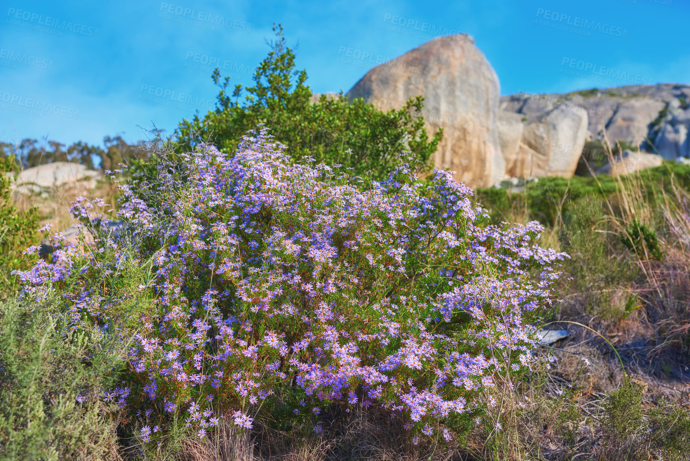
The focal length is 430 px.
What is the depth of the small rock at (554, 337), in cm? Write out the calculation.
Edge pixels: (537, 334), (569, 334)
True size ≈ 34.6 cm
Size in pixels = 569 − 537 = 32 px
Depth = focal length × true size ÷ size in pixels = 430 × 34.6 ÷ 32 = 464.9 cm
